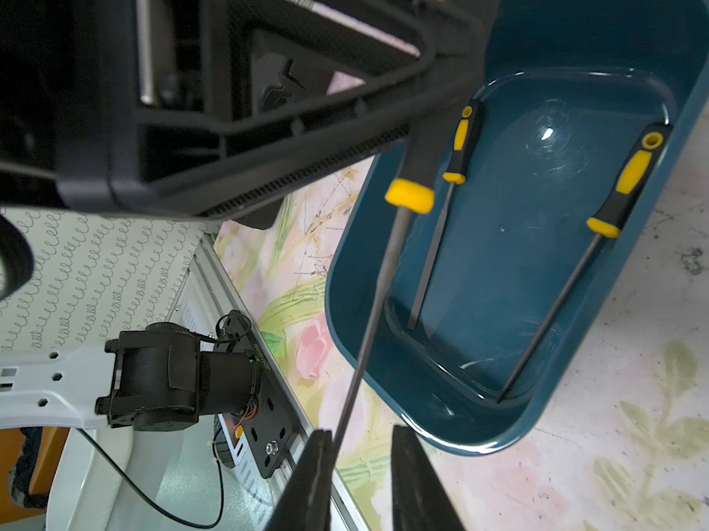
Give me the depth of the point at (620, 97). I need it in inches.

8 in

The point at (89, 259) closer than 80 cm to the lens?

yes

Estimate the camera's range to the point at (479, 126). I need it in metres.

0.26 m

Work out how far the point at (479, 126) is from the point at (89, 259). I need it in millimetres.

598 mm

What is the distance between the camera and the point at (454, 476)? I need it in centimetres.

24 cm

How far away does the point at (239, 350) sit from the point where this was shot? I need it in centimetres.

44 cm

